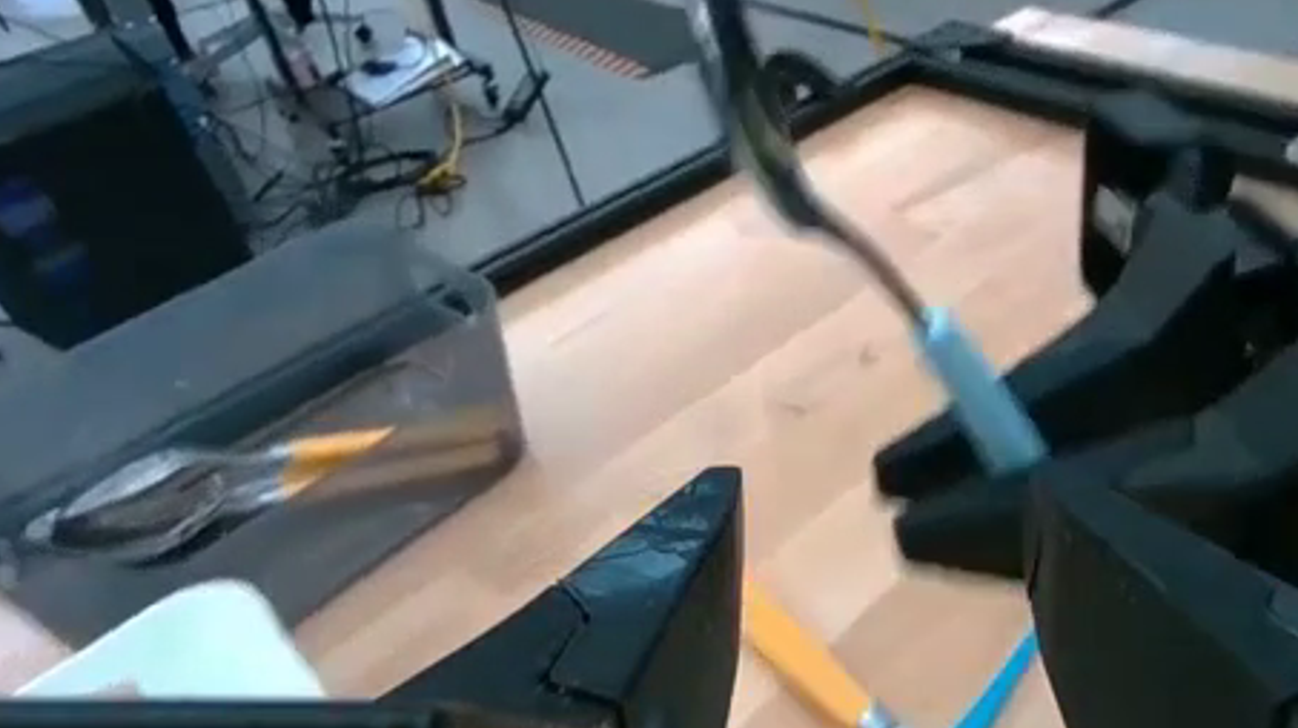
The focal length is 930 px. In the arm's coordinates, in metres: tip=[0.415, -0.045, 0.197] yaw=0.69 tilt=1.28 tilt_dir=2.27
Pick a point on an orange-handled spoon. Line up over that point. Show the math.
Orange-handled spoon: pixel (820, 666)
Going straight down, the gripper lands: below the picture
Gap right in the picture ≈ -0.008 m
Gap up in the picture ≈ 0.111 m
Picture right, in the arm's axes = (cos(yaw), sin(yaw)) = (cos(0.69), sin(0.69)) = (0.771, 0.637)
Picture up, in the arm's axes = (-sin(yaw), cos(yaw)) = (-0.637, 0.771)
Move = gap right · picture right + gap up · picture up = -0.008 · (0.771, 0.637) + 0.111 · (-0.637, 0.771) = (-0.077, 0.080) m
Target = tip + move = (0.415, -0.045) + (-0.077, 0.080) = (0.338, 0.035) m
Length of the move = √((-0.077)² + 0.080²) = 0.111 m
Lined up to begin with (within 0.02 m)? 0.111 ≥ 0.02, so no
